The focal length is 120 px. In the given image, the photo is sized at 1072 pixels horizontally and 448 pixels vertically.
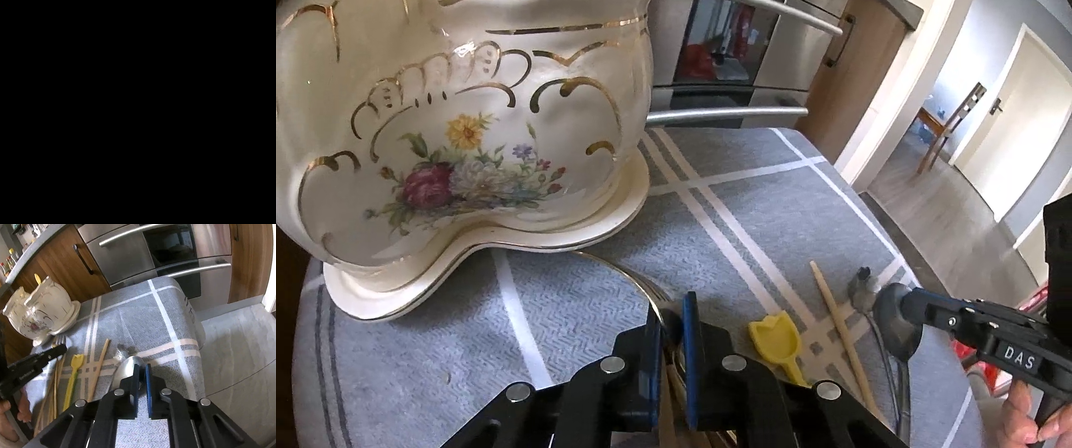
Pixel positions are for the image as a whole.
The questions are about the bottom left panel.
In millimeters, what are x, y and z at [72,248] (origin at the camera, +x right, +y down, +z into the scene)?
(-249, -327, 329)

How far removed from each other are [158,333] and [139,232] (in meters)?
0.396

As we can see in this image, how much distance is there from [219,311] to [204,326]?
138 mm

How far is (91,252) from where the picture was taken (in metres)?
0.360

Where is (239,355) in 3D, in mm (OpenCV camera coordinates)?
(563, 103, 515)

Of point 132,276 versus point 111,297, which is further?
point 132,276

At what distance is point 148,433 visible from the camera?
90 millimetres

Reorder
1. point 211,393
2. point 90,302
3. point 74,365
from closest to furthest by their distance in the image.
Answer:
point 74,365, point 90,302, point 211,393

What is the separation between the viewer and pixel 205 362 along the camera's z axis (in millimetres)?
584

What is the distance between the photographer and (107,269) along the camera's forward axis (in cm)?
42.8

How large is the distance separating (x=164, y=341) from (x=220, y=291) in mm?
610

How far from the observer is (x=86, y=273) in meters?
0.424

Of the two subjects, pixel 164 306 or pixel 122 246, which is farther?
pixel 122 246

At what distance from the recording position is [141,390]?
0.120 m

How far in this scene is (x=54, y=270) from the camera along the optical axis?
1.231 feet

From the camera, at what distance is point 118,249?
368 mm

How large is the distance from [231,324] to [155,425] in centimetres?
80.5
